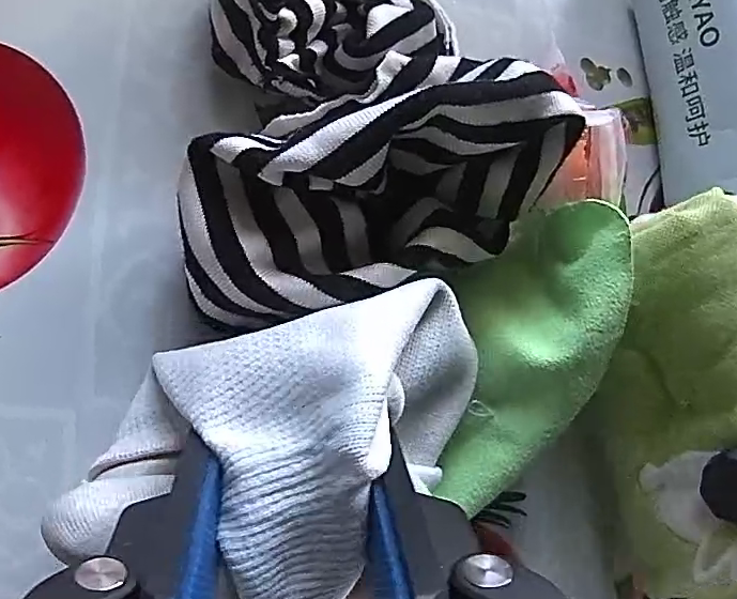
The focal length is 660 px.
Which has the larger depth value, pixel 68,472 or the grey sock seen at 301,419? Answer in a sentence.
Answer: When pixel 68,472 and the grey sock seen at 301,419 are compared by camera distance, the farther is pixel 68,472.
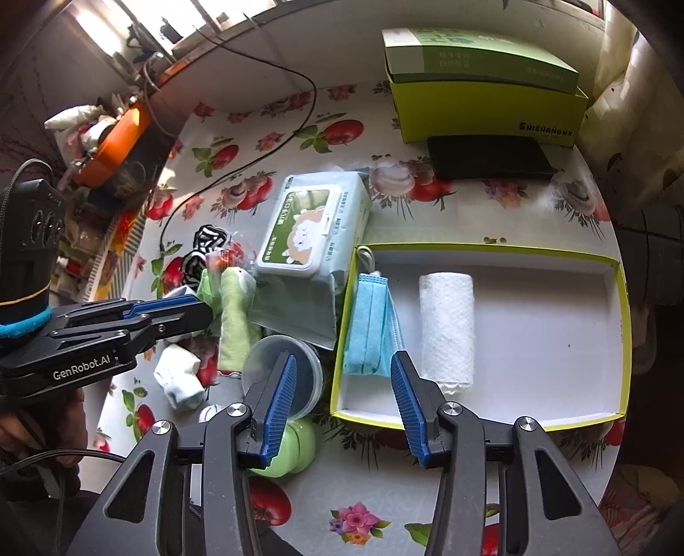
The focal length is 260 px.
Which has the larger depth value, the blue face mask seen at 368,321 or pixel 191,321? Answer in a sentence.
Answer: When the blue face mask seen at 368,321 and pixel 191,321 are compared by camera distance, the farther is the blue face mask seen at 368,321.
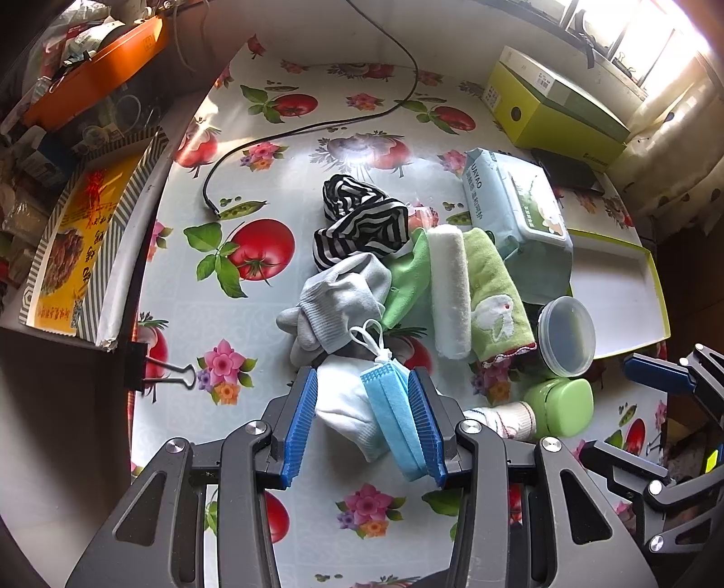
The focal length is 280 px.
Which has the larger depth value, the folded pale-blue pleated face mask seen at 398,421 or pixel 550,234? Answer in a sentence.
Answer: When the folded pale-blue pleated face mask seen at 398,421 and pixel 550,234 are compared by camera distance, the farther is pixel 550,234.
